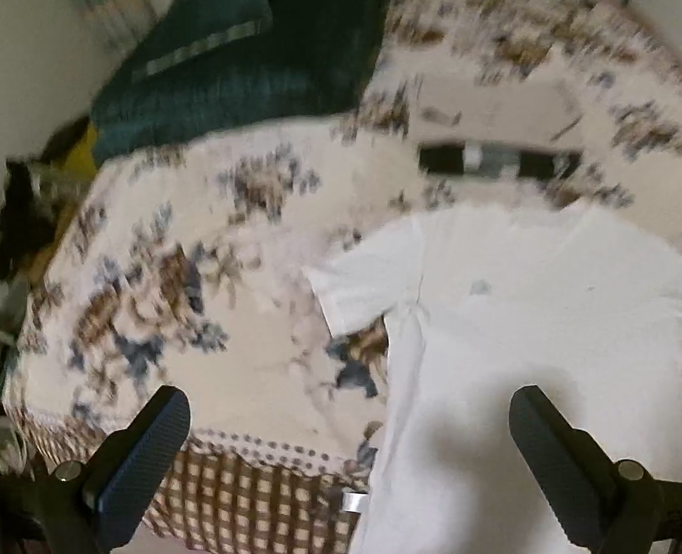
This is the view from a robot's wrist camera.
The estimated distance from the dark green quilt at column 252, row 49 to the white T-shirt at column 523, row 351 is 35.6 inches.
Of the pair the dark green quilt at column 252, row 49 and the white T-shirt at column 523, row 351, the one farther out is the dark green quilt.
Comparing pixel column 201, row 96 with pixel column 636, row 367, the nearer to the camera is pixel column 636, row 367.
